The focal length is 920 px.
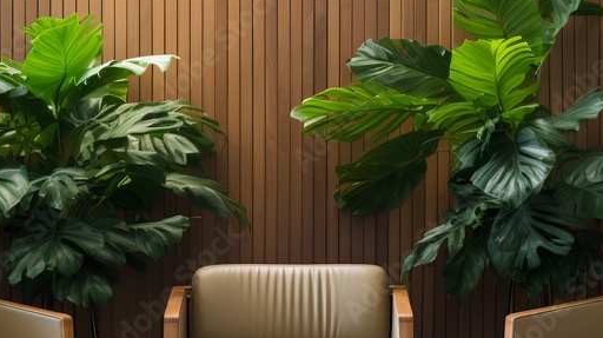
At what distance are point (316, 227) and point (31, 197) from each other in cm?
145

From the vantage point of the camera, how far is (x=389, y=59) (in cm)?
412

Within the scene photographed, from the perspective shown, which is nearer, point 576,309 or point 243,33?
point 576,309

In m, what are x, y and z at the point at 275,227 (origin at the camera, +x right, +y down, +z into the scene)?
(-0.14, 0.30, 4.65)

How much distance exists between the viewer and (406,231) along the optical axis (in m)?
4.65

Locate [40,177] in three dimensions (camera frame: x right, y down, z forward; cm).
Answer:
(-112, 4, 391)

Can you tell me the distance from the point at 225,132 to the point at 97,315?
1127 mm

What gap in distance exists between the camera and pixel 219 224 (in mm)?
4647

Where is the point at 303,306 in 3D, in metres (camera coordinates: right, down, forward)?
(0.01, 0.65, 4.28)

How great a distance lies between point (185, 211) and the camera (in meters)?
4.64

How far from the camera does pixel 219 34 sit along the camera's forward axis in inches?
186

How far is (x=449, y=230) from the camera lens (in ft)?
13.3

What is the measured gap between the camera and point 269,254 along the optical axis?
4639 mm

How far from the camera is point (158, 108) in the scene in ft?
13.7

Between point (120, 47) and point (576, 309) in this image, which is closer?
point (576, 309)

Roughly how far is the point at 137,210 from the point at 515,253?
1760 millimetres

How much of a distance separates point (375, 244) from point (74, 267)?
5.10 ft

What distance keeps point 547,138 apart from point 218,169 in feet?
5.46

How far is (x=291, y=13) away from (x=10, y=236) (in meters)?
1.81

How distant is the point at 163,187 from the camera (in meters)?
4.21

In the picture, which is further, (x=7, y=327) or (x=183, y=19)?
(x=183, y=19)
